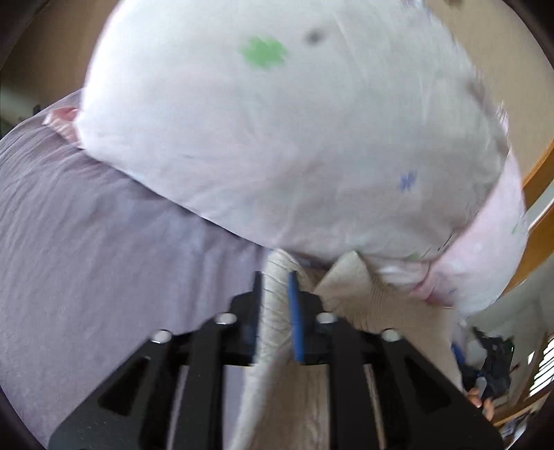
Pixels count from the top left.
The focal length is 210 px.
> Camera-to-spot at 217,160 range in cm? Round it. Just the number.
14
> The spot at 349,92 or the spot at 197,244, farther from camera?
spot at 197,244
> Give the depth of the spot at 447,149 relative to the camera. (Unit: cm) Round it. Just the number.
14
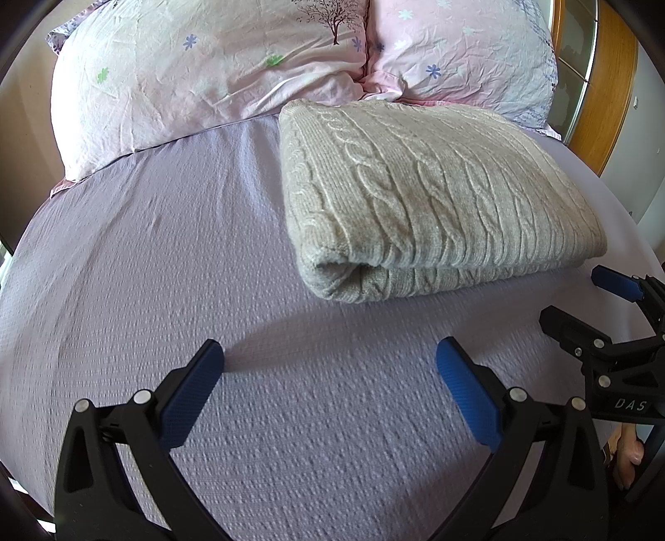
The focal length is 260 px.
> Camera-to-spot at 248,266 range in cm? Round it. Just the number.
14
> The spot at 219,159 or the spot at 439,189, farther from camera?
spot at 219,159
> Give the depth of the spot at 515,200 relative to the camera. (Unit: cm) Round it. Just the number.
11
